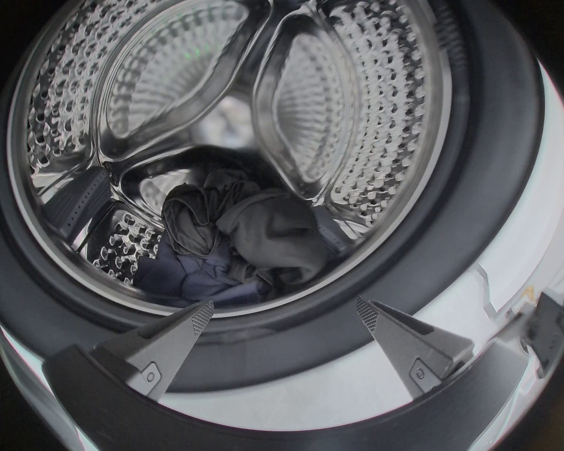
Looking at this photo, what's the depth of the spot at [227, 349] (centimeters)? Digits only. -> 10.9
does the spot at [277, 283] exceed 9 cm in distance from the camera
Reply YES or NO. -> YES
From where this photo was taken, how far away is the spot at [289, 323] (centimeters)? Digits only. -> 13.2
